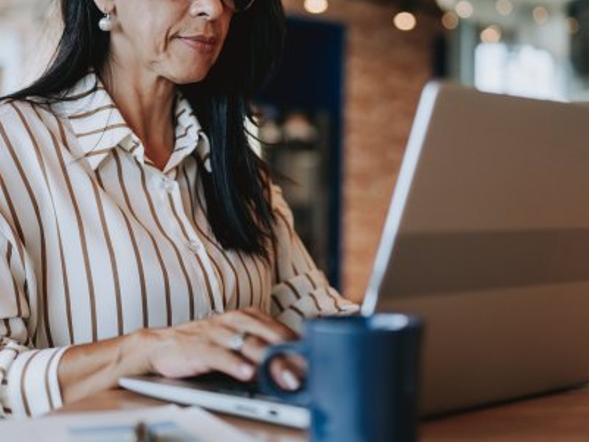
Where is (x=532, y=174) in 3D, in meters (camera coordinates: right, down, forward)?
(0.22, -0.04, 0.94)

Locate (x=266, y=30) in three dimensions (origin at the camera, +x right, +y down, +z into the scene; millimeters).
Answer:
(-51, -347, 1846)

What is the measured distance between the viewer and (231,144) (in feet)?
5.86

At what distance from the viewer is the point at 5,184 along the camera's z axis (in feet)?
4.63

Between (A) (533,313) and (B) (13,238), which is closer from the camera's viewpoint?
(A) (533,313)

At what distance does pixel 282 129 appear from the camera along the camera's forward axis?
8.90 metres

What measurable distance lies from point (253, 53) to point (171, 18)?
33 centimetres

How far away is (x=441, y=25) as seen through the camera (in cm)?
1007

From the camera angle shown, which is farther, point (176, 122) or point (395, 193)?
point (176, 122)

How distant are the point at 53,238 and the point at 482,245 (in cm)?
74

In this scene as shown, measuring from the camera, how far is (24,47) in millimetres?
10055

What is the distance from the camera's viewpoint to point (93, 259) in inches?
57.4

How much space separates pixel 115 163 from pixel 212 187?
0.68 feet

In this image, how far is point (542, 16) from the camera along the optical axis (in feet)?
23.6

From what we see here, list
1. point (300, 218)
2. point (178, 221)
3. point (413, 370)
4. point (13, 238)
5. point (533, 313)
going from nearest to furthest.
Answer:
point (413, 370) → point (533, 313) → point (13, 238) → point (178, 221) → point (300, 218)

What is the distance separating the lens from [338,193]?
9.18m

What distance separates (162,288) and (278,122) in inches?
293

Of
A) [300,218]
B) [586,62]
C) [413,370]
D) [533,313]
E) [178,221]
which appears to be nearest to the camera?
[413,370]

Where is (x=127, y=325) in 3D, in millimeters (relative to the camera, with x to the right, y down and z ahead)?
(-242, 150, 1475)

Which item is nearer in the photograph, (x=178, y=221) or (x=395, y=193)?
(x=395, y=193)

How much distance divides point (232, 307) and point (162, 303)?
144 mm

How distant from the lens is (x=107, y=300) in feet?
4.79

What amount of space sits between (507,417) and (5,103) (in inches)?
34.6
